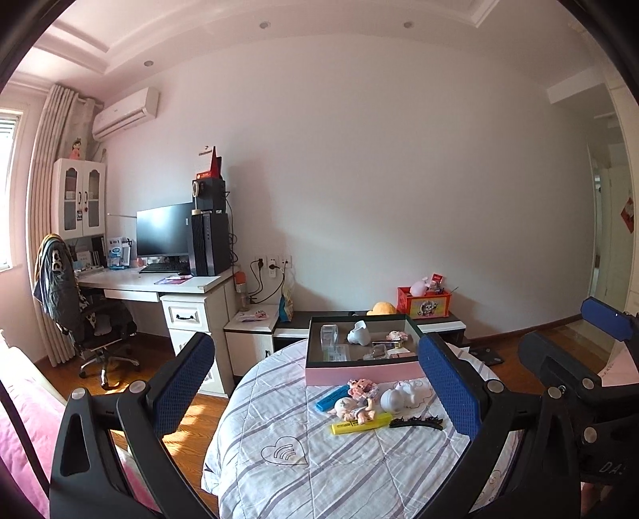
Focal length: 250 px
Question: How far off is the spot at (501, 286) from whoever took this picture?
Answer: ~1.56 m

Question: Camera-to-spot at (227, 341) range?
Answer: ~1.33 m

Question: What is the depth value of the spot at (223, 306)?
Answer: ~1.34 m

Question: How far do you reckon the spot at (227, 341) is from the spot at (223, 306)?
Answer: ~0.21 m

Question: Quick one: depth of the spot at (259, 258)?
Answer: ~1.62 m

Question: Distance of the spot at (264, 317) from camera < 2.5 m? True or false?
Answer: true

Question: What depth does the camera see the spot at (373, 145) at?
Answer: ~1.47 m

